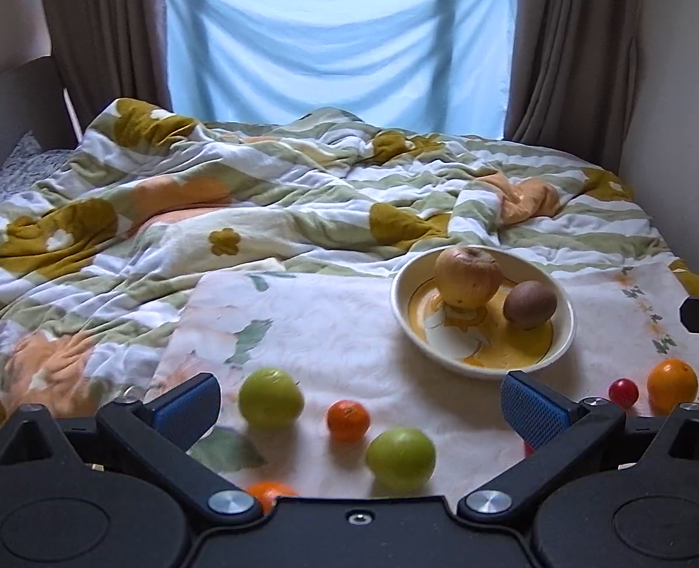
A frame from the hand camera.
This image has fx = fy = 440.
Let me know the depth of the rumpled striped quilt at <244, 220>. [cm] ~86.7 cm
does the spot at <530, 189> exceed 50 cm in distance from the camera yep
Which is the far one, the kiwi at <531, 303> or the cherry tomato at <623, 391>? the kiwi
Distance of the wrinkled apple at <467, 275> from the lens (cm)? ~42.2 cm
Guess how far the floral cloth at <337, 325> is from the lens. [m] ~0.450 m
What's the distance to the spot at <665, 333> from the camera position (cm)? ~42.7 cm
